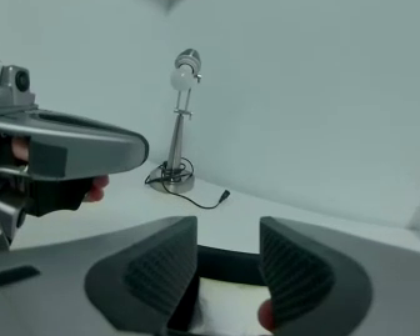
Measured from the camera, the spot at pixel (370, 228) is 0.453 m away.
The distance from the camera to the box at (227, 265) is 0.255 m.
The 3D distance between the spot at pixel (216, 175) and the box at (227, 265) comes to 0.465 m.
Measured point to point, the spot at pixel (224, 10) and the spot at pixel (155, 59) are 0.359 m apart.
The spot at pixel (65, 103) has a depth from the camera of 0.509 m.
Measured from the camera, the spot at pixel (297, 124) sits behind the spot at pixel (82, 139) by 0.429 m.
Looking through the camera, the spot at pixel (216, 175) is about 0.708 m away.
